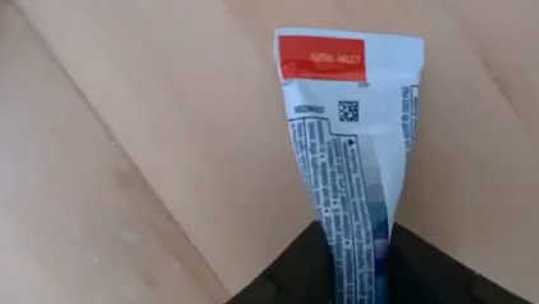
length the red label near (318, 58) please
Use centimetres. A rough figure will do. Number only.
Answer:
2
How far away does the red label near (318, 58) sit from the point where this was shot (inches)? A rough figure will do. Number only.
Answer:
4
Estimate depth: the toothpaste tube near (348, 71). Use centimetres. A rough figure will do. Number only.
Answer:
9
